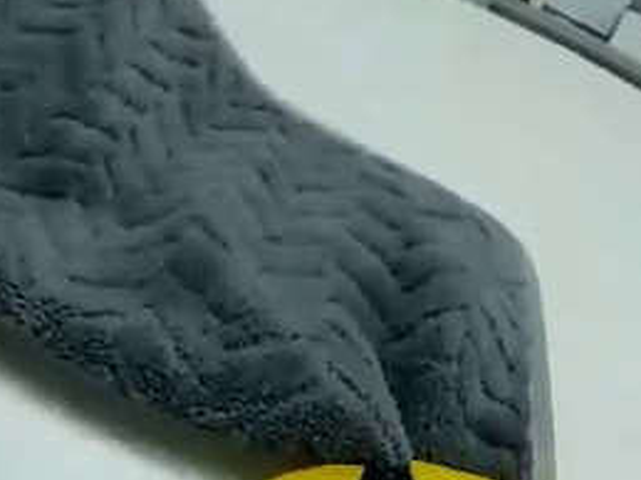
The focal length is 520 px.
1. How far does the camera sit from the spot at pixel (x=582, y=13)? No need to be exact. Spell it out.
One hundred eighty-six centimetres.
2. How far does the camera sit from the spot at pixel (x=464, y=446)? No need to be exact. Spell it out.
Twelve centimetres.
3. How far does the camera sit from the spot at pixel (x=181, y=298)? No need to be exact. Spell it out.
Thirteen centimetres.
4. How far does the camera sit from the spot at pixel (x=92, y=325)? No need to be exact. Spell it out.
Twelve centimetres.
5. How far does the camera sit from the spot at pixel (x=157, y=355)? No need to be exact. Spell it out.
Twelve centimetres.
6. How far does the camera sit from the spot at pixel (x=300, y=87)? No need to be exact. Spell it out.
Thirty-two centimetres.
